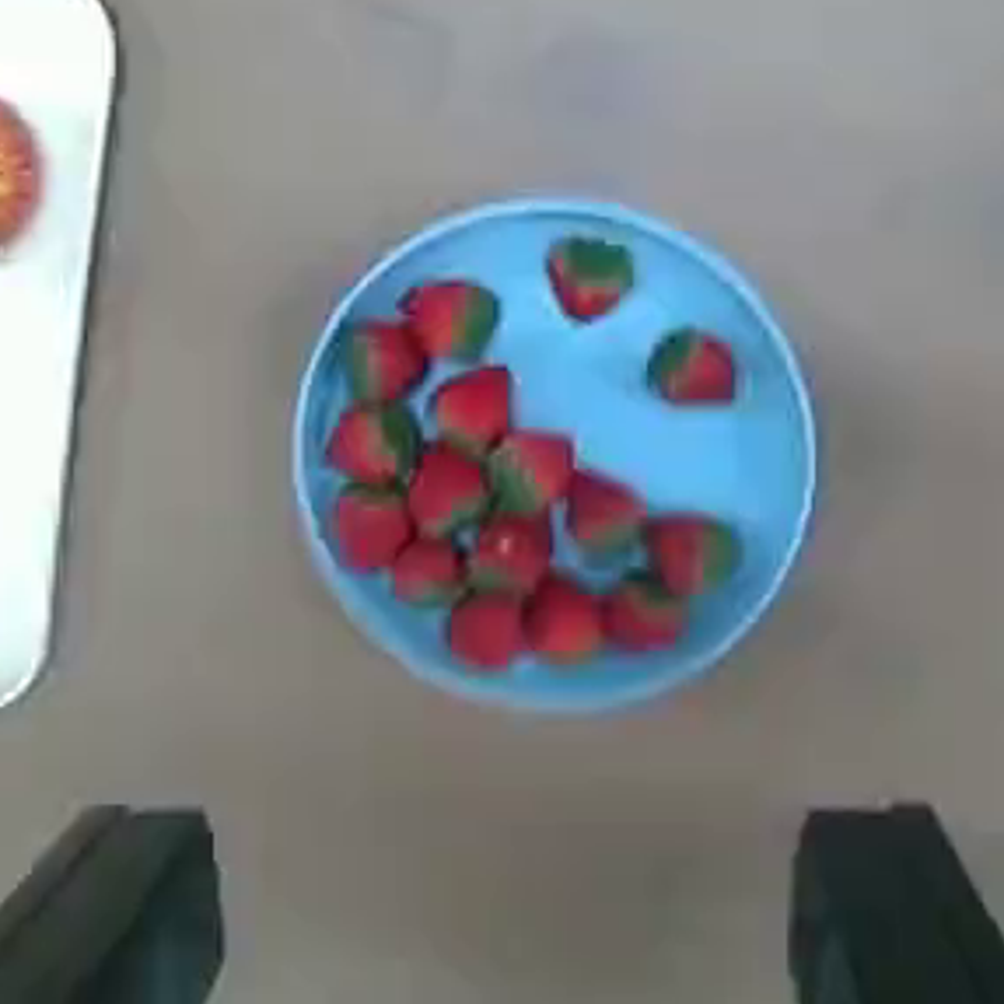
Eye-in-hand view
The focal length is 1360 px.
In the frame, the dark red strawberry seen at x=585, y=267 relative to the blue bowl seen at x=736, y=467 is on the left.
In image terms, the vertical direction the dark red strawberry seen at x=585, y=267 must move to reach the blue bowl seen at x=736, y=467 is down.
